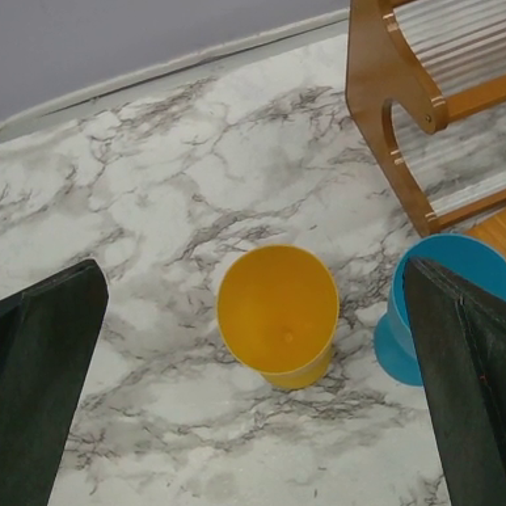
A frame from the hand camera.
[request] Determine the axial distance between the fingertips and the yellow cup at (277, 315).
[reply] 4.2 in along the approach axis.
